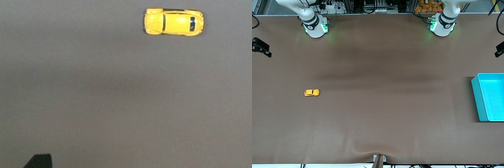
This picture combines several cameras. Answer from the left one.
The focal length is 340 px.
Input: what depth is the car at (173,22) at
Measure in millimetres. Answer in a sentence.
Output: The camera sees the car at (173,22) at a depth of 587 mm.
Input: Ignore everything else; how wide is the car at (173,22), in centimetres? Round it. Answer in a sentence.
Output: The car at (173,22) measures 4 cm across.
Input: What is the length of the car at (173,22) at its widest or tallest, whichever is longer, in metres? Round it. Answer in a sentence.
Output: The physical length of the car at (173,22) comes to roughly 0.10 m.
